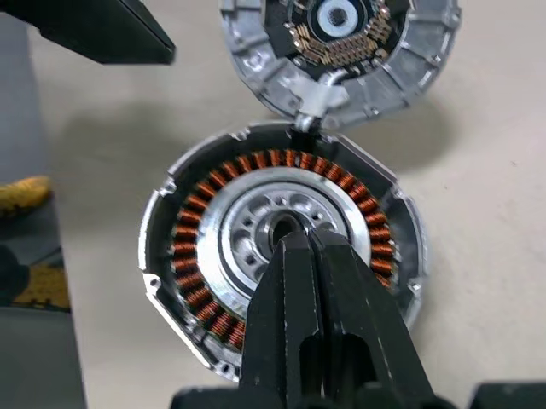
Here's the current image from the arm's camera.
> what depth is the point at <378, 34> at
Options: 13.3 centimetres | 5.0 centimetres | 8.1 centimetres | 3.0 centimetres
13.3 centimetres
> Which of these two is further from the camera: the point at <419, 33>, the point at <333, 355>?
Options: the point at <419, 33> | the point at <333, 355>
the point at <419, 33>
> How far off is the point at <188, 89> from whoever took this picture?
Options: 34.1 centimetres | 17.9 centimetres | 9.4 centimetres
17.9 centimetres
